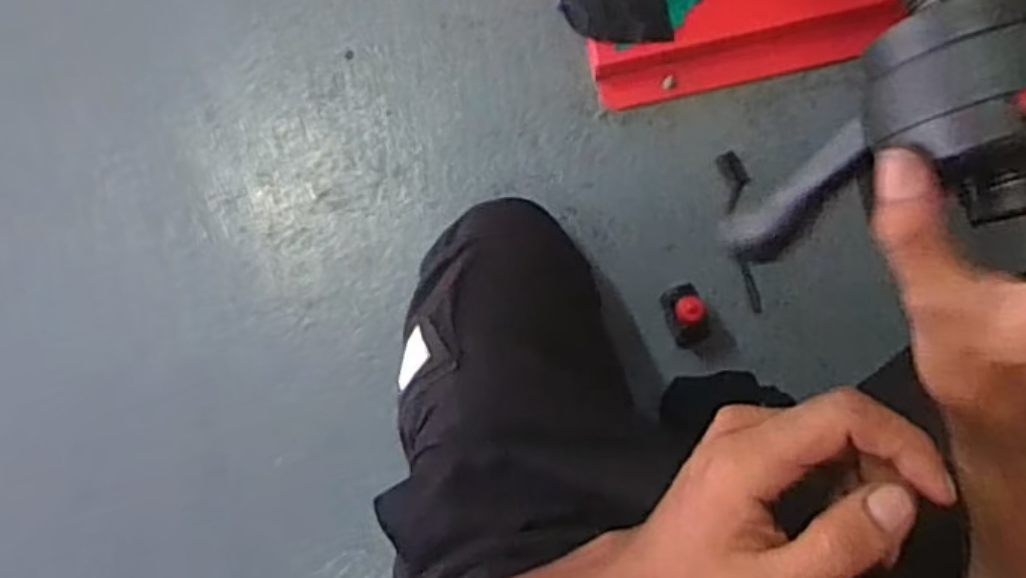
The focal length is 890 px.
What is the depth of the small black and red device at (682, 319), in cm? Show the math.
Endpoints: (677, 284), (697, 344)
Actual size ≈ 6.4 cm
Apparent size = √((697 − 677)² + (344 − 284)²) = 63 px
Distance from the camera = focal length × actual size ÷ apparent size = 890 × 6.4 ÷ 63 = 90.4 cm
